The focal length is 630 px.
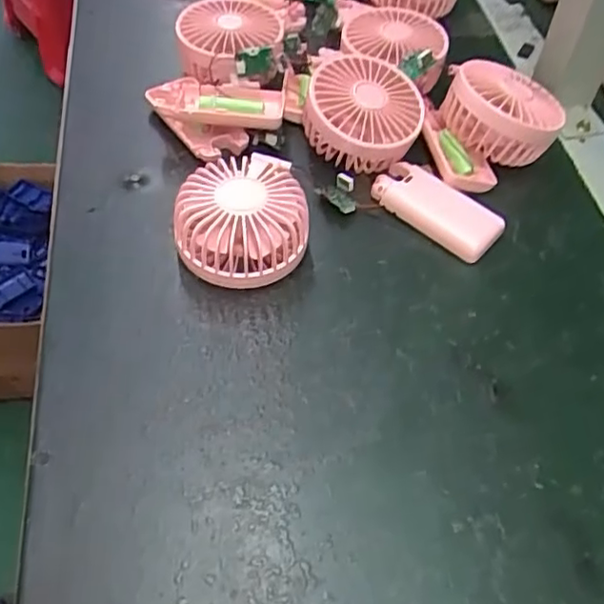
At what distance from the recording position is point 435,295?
1.366 ft

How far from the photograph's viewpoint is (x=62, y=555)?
0.31 m

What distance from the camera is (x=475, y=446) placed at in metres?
0.35

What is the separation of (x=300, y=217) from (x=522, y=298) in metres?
0.16

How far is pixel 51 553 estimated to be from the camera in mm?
307

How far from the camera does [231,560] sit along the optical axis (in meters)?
0.31

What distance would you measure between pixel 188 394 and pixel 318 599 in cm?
13.1

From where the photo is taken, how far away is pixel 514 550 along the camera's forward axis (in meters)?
0.32

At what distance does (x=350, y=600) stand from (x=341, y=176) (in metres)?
0.28

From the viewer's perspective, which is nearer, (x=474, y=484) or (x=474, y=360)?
(x=474, y=484)

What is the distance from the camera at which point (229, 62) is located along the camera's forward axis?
19.41 inches

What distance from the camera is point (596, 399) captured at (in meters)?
0.38

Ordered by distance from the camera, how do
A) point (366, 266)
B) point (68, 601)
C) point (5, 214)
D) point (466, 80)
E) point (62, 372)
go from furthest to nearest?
point (5, 214) > point (466, 80) > point (366, 266) > point (62, 372) > point (68, 601)

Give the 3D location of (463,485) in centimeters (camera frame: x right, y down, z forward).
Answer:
(8.7, 9.9, 34.0)

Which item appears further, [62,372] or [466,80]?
[466,80]

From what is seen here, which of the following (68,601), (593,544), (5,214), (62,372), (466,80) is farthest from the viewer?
(5,214)

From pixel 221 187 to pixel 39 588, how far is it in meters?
0.24

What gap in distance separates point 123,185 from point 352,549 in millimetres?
299

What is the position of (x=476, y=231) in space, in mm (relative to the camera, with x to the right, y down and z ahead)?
(121, -49, 433)

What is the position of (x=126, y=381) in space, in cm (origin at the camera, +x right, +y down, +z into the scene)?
(-10.4, 4.7, 37.0)

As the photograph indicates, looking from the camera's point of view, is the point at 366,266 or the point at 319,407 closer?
the point at 319,407

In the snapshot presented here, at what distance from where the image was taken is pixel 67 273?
0.41 meters
